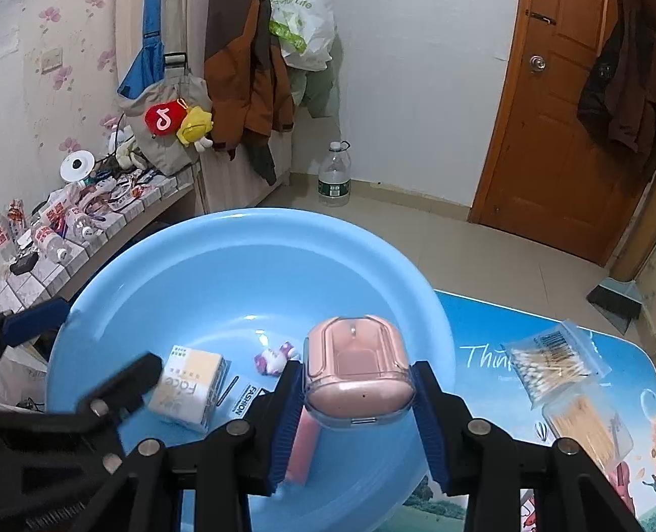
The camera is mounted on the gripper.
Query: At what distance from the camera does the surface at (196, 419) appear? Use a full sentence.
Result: The surface at (196, 419) lies at roughly 0.188 m from the camera.
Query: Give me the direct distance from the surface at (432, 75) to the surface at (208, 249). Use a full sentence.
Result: The distance from the surface at (432, 75) to the surface at (208, 249) is 1.347 m.
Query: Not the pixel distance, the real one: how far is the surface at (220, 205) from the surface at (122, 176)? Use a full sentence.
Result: The surface at (122, 176) lies at a distance from the surface at (220, 205) of about 0.428 m.
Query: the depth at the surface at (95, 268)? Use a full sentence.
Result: The surface at (95, 268) is at a depth of 0.665 m.
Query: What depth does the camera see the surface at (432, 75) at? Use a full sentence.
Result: From the viewpoint of this photo, the surface at (432, 75) is 1.144 m away.
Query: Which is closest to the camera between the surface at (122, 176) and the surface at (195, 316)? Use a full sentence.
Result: Comparing how far the surface at (122, 176) and the surface at (195, 316) are from the camera, the nearer is the surface at (195, 316).
